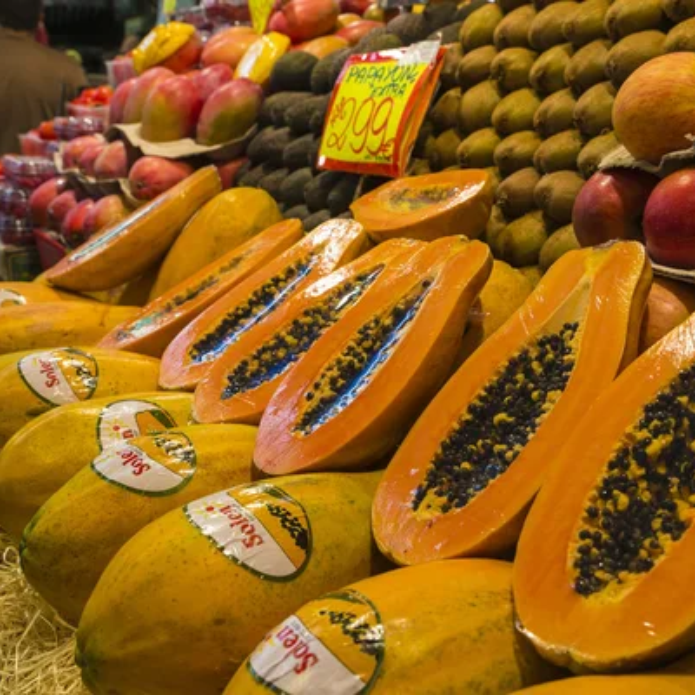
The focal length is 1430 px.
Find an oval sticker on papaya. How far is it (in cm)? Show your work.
Location: (256, 529)
Edges: (195, 501), (310, 553)
Size in pixels = √((310 - 195)² + (553 - 501)²) = 126 px
Physical size ≈ 8.8 cm
Distance from the camera = focal length × physical size / size in pixels = 1430 × 8.8 / 126 = 99.9 cm
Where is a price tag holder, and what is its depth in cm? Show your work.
Location: (379, 110)
Edges: (339, 171), (424, 42)
Size in pixels = √((424 - 339)² + (171 - 42)²) = 154 px
Physical size ≈ 18.2 cm
Distance from the camera = focal length × physical size / size in pixels = 1430 × 18.2 / 154 = 169.0 cm
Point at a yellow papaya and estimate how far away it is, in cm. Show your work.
Location: (125, 504)
Edges: (25, 575), (244, 424)
Size in pixels = √((244 - 25)² + (575 - 424)²) = 266 px
Physical size ≈ 20.1 cm
Distance from the camera = focal length × physical size / size in pixels = 1430 × 20.1 / 266 = 108.1 cm
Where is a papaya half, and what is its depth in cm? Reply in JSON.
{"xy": [683, 476], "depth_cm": 90.5}
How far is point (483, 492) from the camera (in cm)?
99.5
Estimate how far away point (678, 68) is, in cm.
115.4
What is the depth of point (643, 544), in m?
0.887
